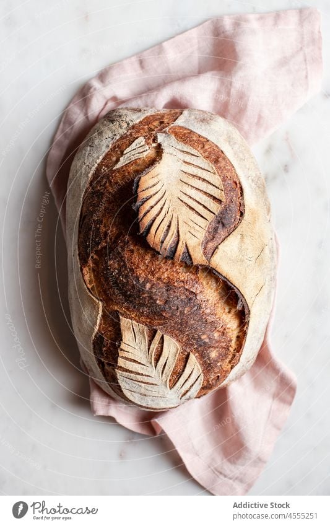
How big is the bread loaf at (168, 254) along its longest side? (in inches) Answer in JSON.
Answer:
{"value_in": 9.1}
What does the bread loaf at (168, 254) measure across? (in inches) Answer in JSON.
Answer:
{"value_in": 6.4}
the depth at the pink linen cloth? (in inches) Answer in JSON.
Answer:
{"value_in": 26.0}
